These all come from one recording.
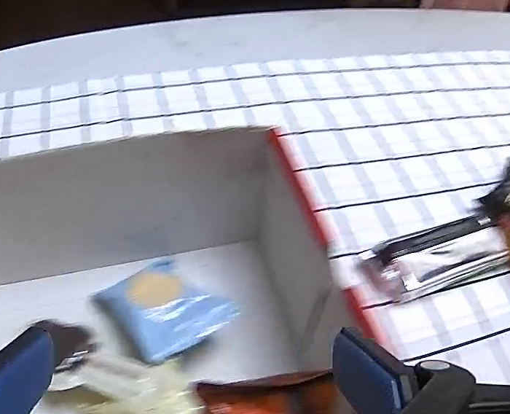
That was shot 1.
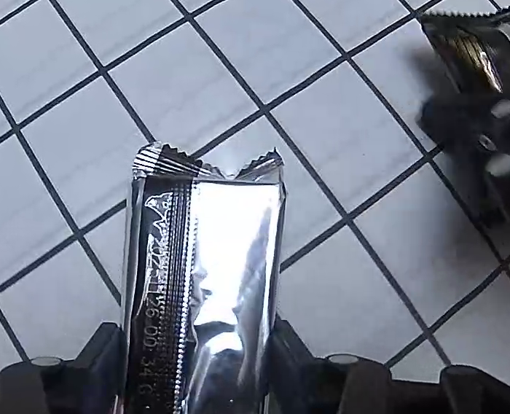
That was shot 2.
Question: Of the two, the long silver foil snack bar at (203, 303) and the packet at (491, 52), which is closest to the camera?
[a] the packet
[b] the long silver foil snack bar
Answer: [b] the long silver foil snack bar

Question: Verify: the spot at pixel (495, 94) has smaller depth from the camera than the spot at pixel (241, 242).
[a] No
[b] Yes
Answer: [a] No

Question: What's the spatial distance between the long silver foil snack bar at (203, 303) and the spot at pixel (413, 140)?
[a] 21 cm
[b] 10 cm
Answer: [b] 10 cm

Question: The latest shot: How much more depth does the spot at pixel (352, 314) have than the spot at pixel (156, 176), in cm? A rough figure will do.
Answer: 3 cm

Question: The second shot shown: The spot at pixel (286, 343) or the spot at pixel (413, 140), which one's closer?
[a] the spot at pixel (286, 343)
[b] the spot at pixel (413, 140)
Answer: [a] the spot at pixel (286, 343)

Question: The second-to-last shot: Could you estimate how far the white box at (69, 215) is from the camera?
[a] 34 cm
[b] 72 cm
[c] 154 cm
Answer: [a] 34 cm

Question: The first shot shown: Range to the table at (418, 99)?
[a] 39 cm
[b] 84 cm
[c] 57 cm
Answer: [c] 57 cm

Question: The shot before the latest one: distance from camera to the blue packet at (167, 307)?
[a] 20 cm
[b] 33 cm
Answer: [b] 33 cm

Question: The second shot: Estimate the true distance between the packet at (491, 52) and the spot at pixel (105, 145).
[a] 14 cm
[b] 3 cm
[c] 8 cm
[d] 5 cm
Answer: [a] 14 cm

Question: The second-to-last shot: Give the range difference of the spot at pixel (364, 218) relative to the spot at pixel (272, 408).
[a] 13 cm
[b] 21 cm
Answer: [b] 21 cm

